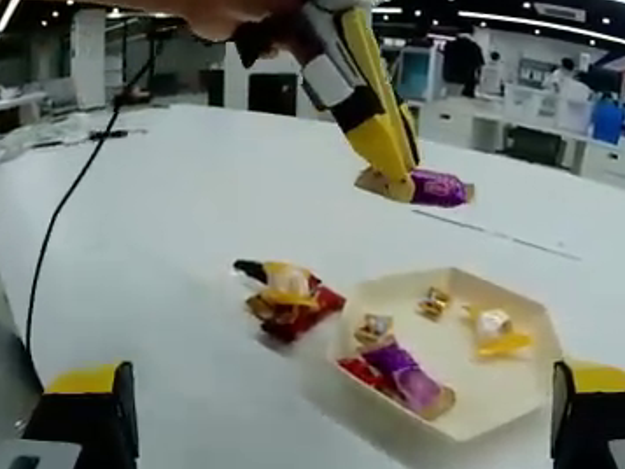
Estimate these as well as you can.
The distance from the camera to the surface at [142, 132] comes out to 1196 millimeters.
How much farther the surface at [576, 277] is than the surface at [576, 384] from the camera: 336 millimeters.
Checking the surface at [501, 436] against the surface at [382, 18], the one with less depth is the surface at [501, 436].
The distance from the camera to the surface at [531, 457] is 198 millimeters.
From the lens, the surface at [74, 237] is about 480 millimeters away.
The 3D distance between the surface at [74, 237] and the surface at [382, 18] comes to 6085 millimeters.
